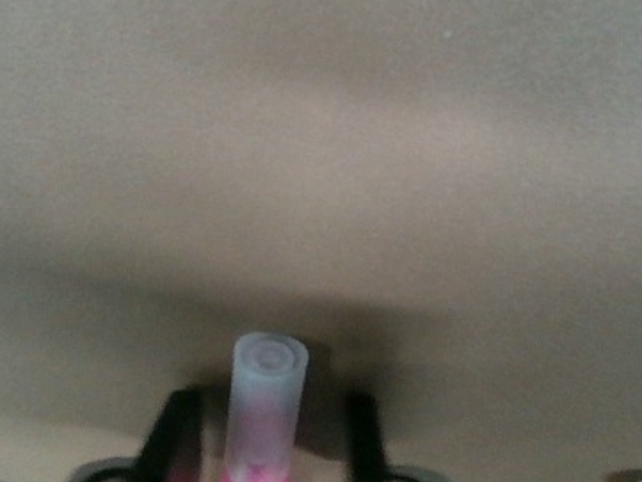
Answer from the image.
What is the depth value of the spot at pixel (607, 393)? 149 millimeters
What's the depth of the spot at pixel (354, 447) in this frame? 139 millimeters
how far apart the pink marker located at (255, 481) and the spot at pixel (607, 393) 79 millimeters
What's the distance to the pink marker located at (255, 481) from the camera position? 157 millimeters
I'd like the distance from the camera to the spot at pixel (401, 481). 122 millimeters
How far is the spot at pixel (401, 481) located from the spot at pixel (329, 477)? 49 millimeters
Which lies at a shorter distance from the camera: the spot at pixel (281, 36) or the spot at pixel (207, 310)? The spot at pixel (281, 36)
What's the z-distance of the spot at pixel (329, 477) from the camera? 168 millimeters
